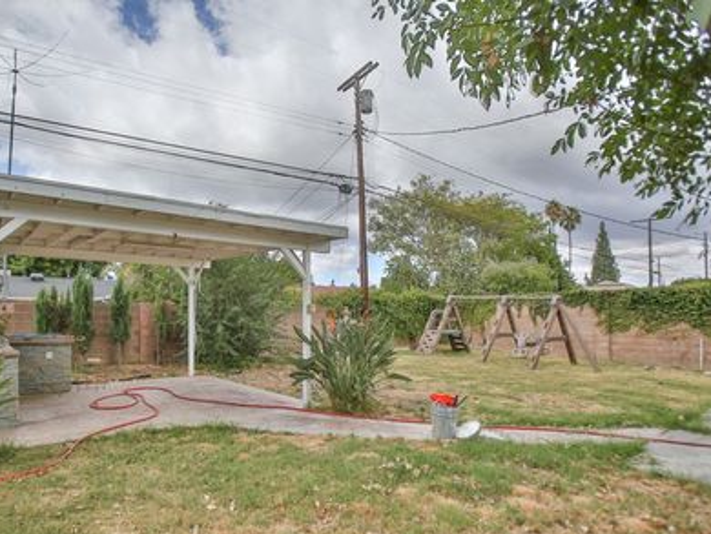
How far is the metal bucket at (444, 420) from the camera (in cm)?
495.3
